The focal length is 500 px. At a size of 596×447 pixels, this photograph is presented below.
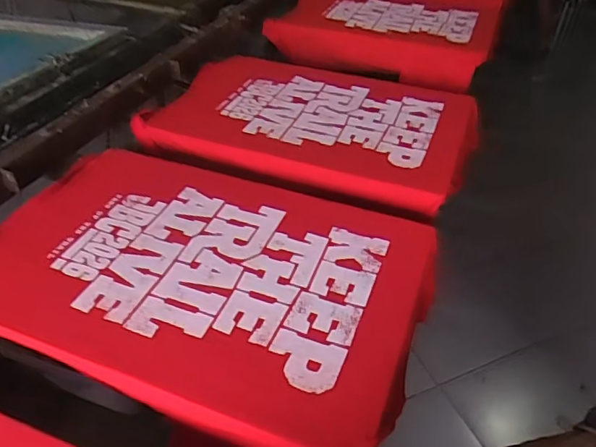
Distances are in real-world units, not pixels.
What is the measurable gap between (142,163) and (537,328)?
1635 millimetres

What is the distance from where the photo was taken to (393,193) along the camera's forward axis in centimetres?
84.8

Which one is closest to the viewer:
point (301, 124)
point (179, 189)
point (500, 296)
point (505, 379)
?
point (179, 189)

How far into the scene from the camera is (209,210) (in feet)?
2.581

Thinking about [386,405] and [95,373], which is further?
[95,373]

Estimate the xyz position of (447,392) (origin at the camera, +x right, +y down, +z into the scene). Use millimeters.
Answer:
(467, 528, 1578)

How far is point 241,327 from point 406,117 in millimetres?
575

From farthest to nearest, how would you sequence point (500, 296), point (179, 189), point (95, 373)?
point (500, 296)
point (179, 189)
point (95, 373)

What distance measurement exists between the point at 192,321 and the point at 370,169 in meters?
0.420

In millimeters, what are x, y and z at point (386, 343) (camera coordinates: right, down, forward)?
(105, 143, 600)

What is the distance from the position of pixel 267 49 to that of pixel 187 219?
2.438 ft

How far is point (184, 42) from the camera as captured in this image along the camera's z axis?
4.240ft

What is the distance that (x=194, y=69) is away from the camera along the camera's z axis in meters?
1.441

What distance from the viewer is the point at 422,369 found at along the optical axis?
5.140ft

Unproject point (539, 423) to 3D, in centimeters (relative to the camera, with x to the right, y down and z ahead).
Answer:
(78.9, 65.2, 164.5)

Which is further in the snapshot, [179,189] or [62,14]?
[62,14]

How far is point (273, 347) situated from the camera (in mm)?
600

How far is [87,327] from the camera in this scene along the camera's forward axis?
61.8 cm

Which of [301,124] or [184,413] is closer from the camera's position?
[184,413]

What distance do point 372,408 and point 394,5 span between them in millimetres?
1218

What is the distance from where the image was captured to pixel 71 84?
103.8 centimetres

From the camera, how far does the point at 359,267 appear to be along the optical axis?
0.699m

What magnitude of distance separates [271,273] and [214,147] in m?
0.335
